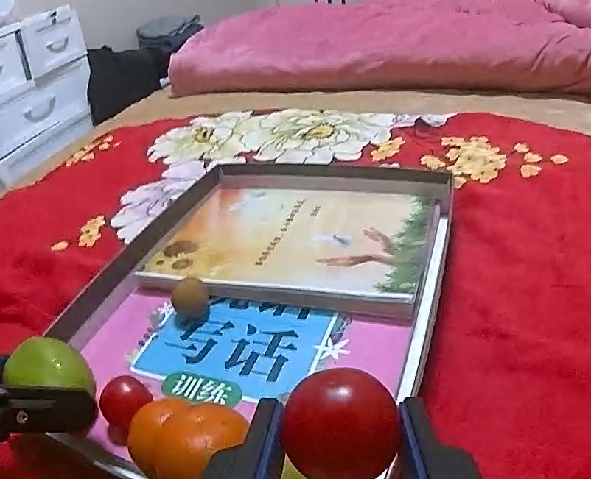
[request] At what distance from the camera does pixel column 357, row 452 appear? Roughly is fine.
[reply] Its depth is about 0.10 m.
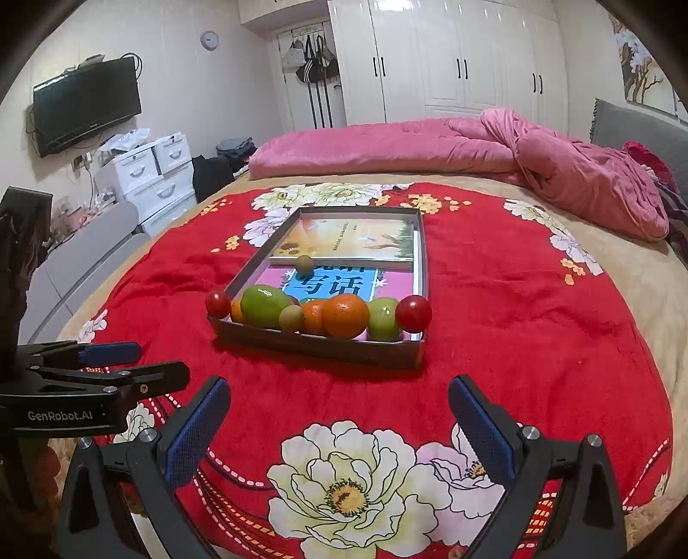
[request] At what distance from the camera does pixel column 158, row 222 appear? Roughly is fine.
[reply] Its depth is about 1.17 m.
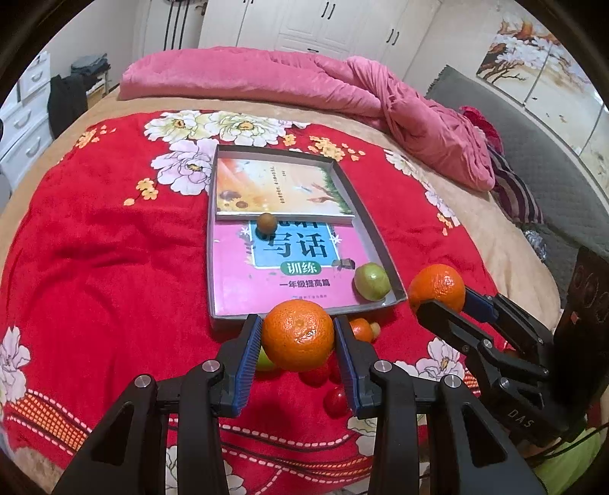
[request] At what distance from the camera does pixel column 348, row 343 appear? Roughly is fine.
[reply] Its depth is about 0.09 m.
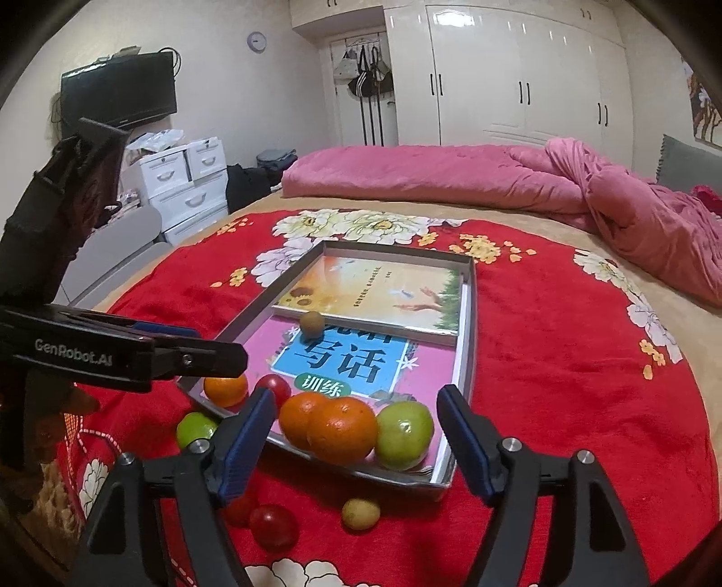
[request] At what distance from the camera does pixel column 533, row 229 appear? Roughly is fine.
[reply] Its depth is about 0.50 m.
